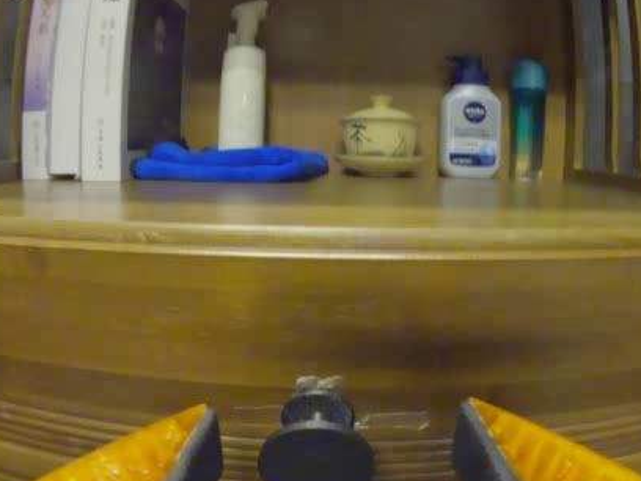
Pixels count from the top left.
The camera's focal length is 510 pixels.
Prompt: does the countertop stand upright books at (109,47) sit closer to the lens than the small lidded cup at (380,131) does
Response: yes

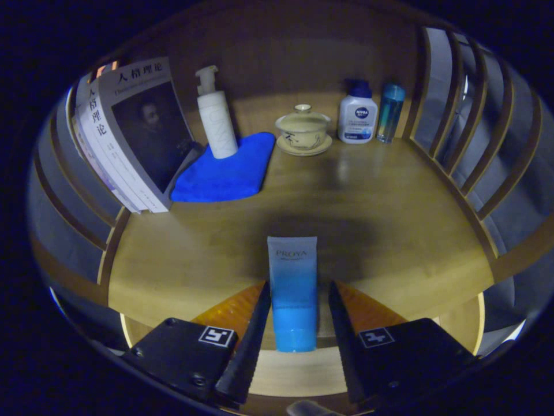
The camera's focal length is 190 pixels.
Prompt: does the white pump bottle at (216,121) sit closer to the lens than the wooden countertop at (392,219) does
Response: no

